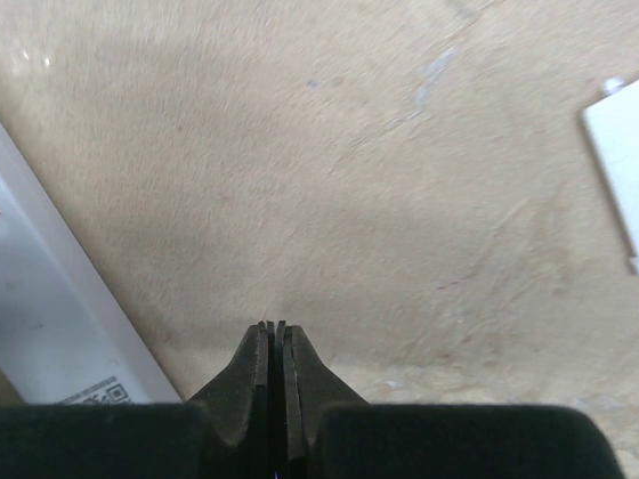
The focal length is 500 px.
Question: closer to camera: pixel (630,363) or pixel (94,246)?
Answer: The closer one is pixel (94,246).

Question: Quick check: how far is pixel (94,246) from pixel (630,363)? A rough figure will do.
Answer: Approximately 19 cm.

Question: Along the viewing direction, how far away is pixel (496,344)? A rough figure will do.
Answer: Roughly 18 cm from the viewpoint.

